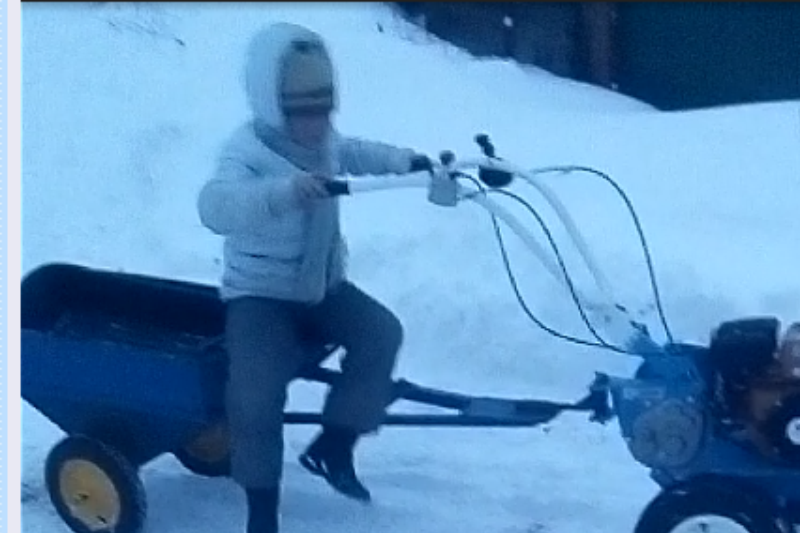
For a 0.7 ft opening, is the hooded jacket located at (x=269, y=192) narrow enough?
No
